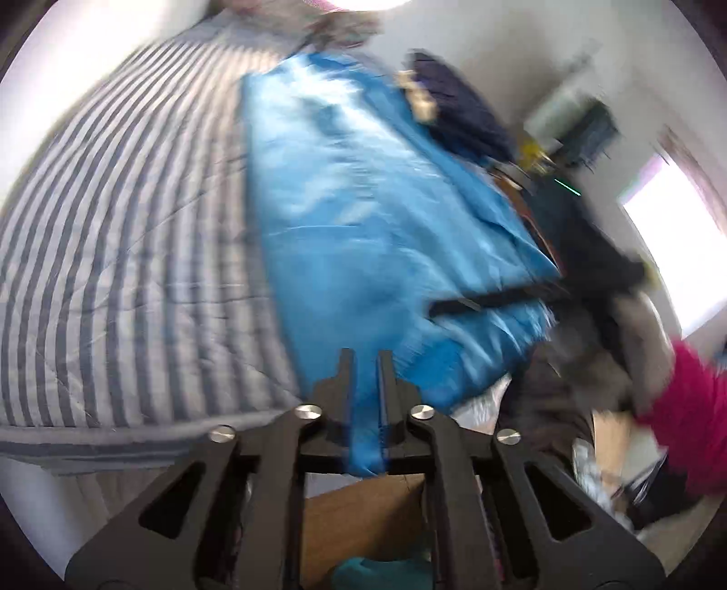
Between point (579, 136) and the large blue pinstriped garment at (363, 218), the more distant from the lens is point (579, 136).
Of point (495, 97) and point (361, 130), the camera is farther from point (495, 97).
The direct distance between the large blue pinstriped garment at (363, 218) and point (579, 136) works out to 2837 mm.
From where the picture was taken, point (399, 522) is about 446 mm away.
